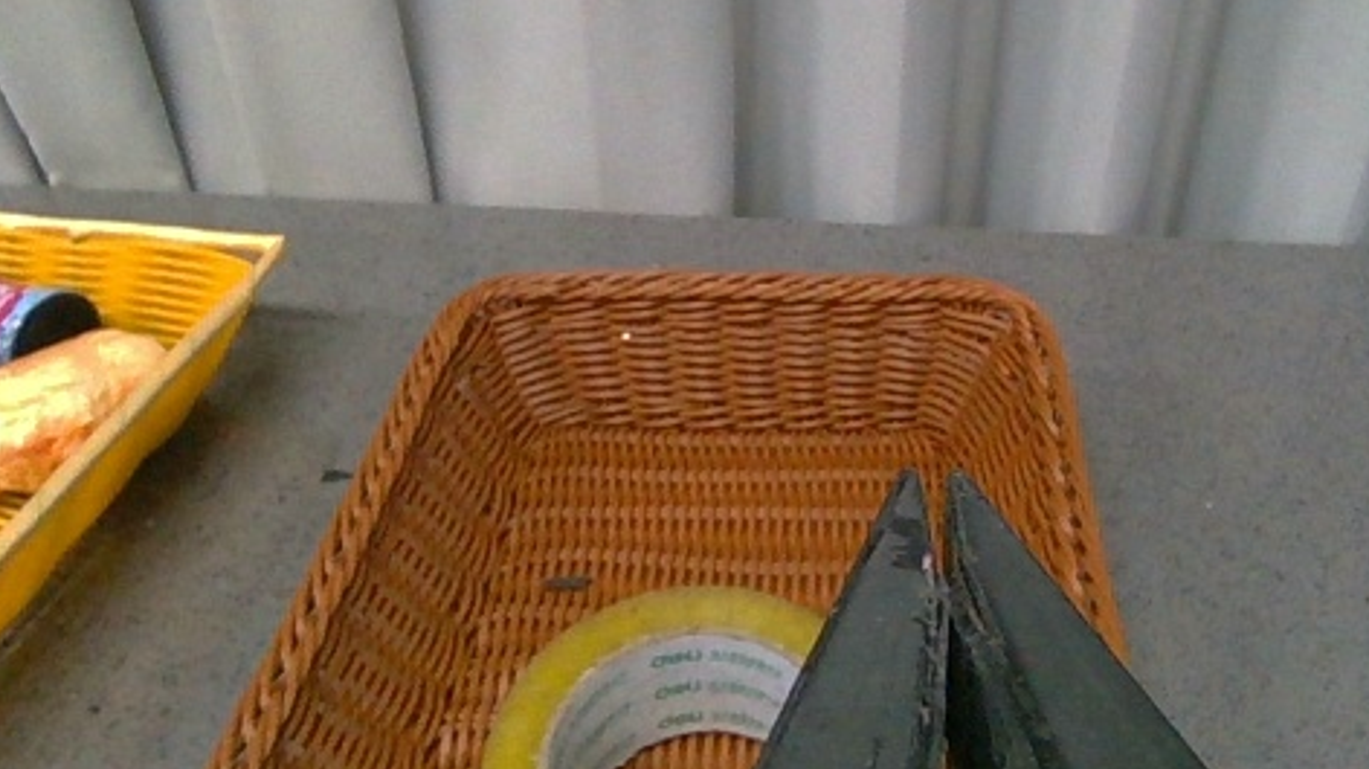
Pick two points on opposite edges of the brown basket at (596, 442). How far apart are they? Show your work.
Actual size ≈ 29.1 cm
Edges: (236, 715), (1060, 353)
Size in pixels = √((1060 - 236)² + (715 - 353)²) = 900 px
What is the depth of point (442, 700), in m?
0.37
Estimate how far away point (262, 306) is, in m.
0.58
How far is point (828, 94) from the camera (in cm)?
62.4
